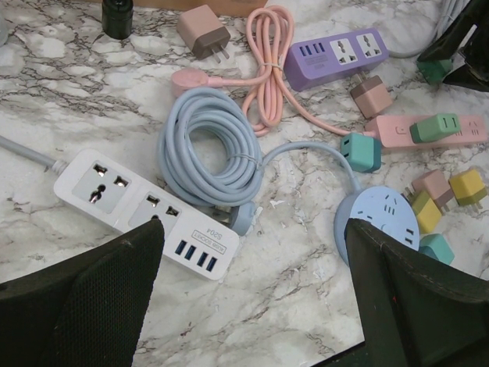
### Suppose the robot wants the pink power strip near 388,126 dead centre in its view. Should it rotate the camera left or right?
right

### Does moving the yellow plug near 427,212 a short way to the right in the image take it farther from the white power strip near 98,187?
yes

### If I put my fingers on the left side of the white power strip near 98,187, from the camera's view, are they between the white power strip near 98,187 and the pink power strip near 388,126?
no

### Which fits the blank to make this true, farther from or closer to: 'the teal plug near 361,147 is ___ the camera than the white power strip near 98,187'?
farther from

